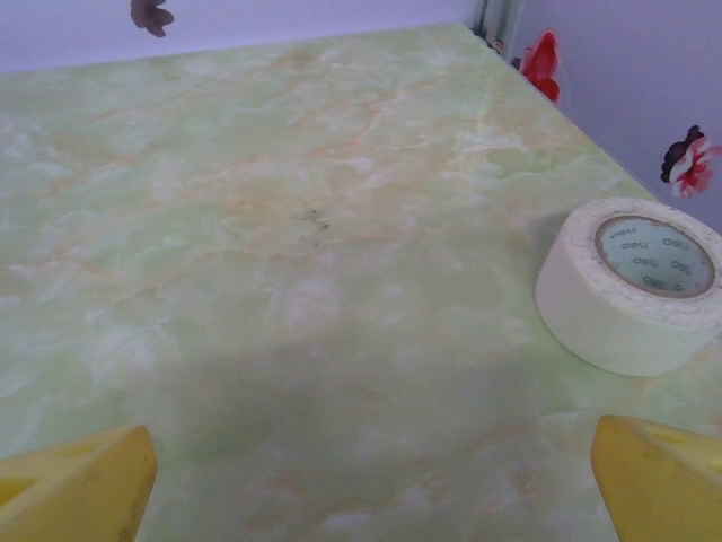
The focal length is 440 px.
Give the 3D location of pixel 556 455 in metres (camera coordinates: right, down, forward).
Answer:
(0.067, 0.064, 0.152)

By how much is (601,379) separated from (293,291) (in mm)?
131

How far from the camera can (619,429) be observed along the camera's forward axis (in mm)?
86

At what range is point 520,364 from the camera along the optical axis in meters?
0.17

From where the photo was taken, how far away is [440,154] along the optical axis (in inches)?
10.45

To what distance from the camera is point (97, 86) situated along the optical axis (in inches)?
12.43

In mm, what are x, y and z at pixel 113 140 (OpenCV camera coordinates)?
(-156, -82, 271)

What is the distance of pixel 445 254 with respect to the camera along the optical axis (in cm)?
21.2

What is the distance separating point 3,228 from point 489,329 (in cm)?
24.2

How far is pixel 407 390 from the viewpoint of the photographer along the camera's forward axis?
0.548 feet

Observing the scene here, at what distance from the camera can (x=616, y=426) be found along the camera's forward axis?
8.8 cm

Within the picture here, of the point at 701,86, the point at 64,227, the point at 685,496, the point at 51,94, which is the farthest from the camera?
the point at 51,94

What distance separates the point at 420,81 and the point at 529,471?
0.896ft

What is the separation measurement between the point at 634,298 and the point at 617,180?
0.13 meters

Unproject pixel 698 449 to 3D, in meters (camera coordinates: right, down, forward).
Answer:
(0.056, 0.030, 0.073)

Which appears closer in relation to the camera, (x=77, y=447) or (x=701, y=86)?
(x=77, y=447)

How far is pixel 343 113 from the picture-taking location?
0.29 meters

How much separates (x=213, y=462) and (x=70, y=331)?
0.09 meters

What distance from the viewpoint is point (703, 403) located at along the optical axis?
16.5 centimetres

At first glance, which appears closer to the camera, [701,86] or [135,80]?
[701,86]

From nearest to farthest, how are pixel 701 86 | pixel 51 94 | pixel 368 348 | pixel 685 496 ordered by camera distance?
pixel 685 496 → pixel 368 348 → pixel 701 86 → pixel 51 94

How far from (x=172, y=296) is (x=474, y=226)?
0.489 ft

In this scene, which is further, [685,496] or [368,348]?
[368,348]
